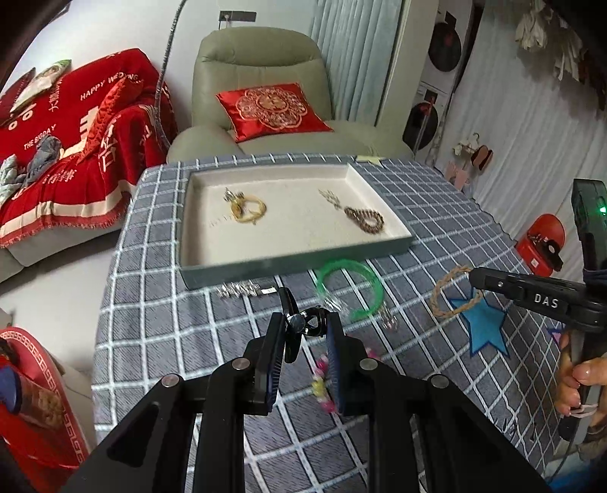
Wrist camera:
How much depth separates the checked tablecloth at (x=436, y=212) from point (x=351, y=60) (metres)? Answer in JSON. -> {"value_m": 0.540}
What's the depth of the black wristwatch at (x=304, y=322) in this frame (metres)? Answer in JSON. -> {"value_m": 0.117}
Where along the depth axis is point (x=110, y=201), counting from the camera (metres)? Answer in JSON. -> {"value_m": 0.604}
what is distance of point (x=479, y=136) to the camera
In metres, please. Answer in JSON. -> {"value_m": 1.574}
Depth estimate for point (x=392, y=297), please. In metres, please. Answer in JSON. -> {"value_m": 0.258}
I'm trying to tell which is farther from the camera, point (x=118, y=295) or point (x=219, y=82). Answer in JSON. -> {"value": "point (x=219, y=82)"}
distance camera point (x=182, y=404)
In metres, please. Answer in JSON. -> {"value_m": 0.060}
